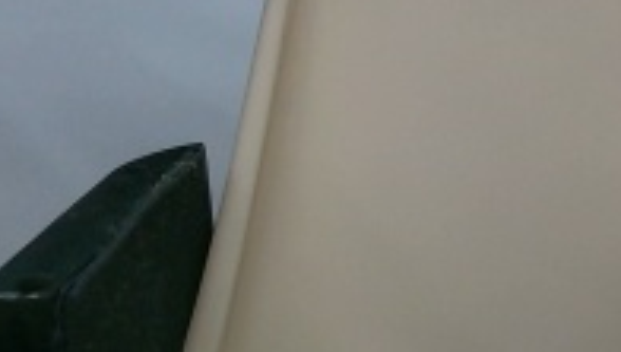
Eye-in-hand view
**Question:** So how much further back is the spot at (131, 20) than the spot at (175, 131), then?
**Answer:** 7.2 centimeters.

**Question:** What distance separates the spot at (575, 68) from the camera?
**Answer:** 10.5 centimeters.

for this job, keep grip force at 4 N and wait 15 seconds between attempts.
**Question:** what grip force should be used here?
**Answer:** the grip force should be 4 N.

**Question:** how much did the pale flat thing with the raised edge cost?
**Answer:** can't tell from the photo

**Question:** Determine whether the spot at (448, 150) or the spot at (112, 340) is closer to the camera.
**Answer:** The spot at (112, 340).

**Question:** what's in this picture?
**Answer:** a blurry close-up of a large beige surface with a raised edge, with a dark, angular, pointed object at the lower left and a plain greyish-blue background behind.

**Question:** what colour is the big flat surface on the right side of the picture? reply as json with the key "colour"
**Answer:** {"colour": "beige"}

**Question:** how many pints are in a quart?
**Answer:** two pints

**Question:** distance between the spot at (476, 233) and the spot at (175, 131)?
**Answer:** 21.0 centimeters.

